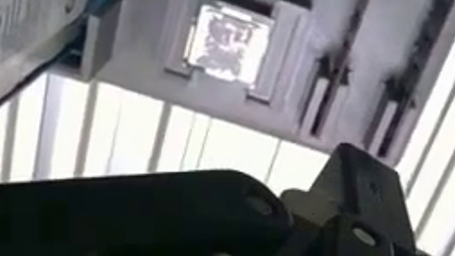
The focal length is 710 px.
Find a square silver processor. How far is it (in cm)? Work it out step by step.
Pixel: (228, 40)
Endpoints: (191, 30), (264, 54)
Size in the image = sqrt((264 - 191)^2 + (54 - 30)^2) = 77 px
Real size: about 3.6 cm
Distance = focal length * real size / size in the image = 710 * 3.6 / 77 = 33.2 cm
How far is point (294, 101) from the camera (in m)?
0.360
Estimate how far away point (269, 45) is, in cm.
34.1
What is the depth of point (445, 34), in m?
0.342
